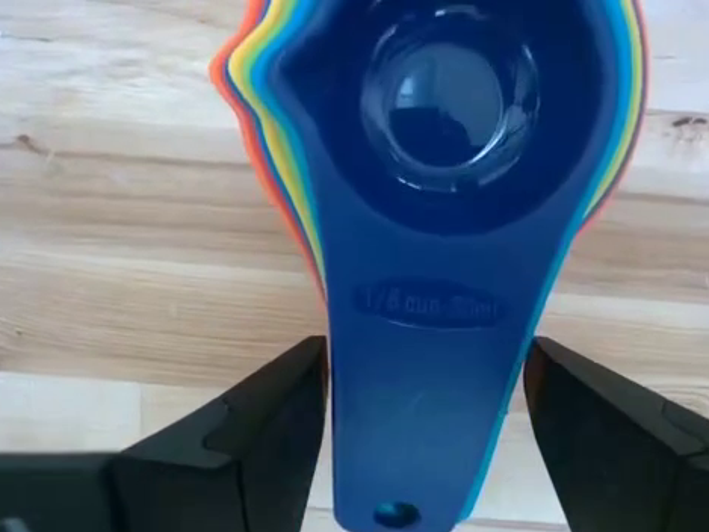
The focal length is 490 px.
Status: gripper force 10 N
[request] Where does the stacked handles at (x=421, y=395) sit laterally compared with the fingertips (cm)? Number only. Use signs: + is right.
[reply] -0.3
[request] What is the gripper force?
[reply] The gripper force is 10 N.
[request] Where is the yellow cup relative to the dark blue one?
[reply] The yellow cup is stacked under the dark blue one.
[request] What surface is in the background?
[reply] Light wood with visible grain
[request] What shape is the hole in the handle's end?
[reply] Round or slightly oval
